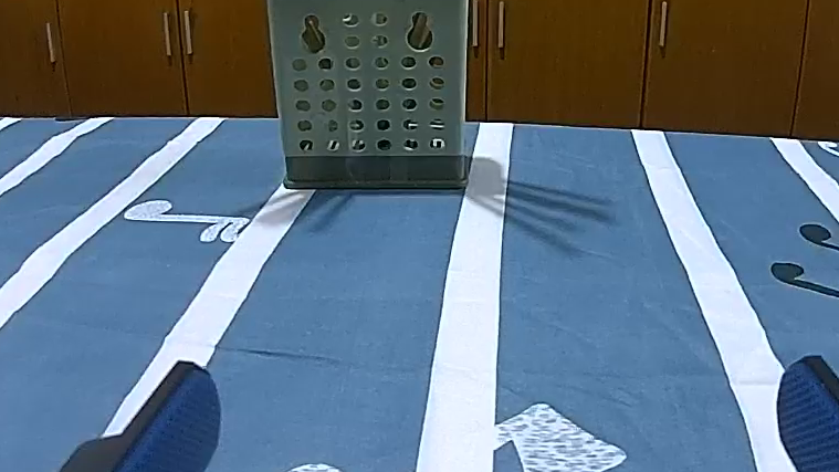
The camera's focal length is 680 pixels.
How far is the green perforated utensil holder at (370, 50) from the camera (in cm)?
45.9
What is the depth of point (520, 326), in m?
0.324
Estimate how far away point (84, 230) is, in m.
0.395
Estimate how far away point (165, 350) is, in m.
0.290
